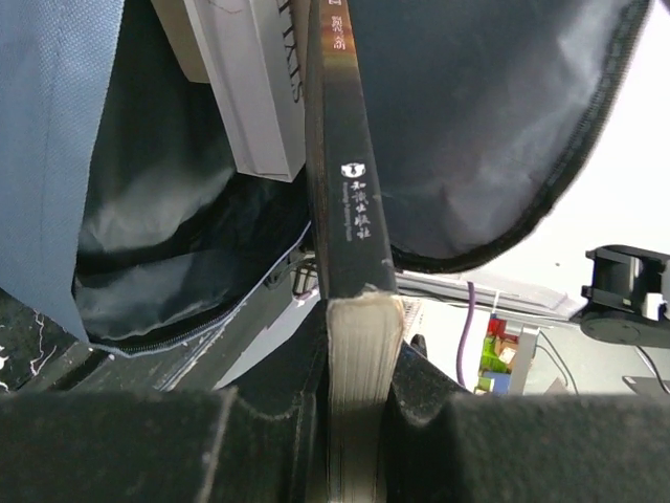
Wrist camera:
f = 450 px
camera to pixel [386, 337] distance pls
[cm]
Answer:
Roughly 6.8cm.
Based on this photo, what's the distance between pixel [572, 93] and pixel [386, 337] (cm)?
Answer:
Roughly 17.2cm in a straight line.
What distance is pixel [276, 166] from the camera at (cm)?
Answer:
The depth is 29.4cm.
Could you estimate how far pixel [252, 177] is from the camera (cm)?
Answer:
Looks like 42.2cm.
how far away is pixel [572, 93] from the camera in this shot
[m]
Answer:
The depth is 0.188m.
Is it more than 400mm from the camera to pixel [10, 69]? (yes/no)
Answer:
No
